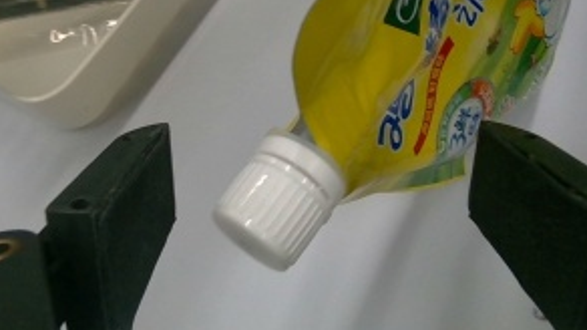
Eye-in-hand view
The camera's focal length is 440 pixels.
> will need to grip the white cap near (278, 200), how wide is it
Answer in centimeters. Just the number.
1.8
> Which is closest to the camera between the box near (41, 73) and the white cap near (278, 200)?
white cap
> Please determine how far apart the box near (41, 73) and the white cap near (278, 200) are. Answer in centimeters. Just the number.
26.5
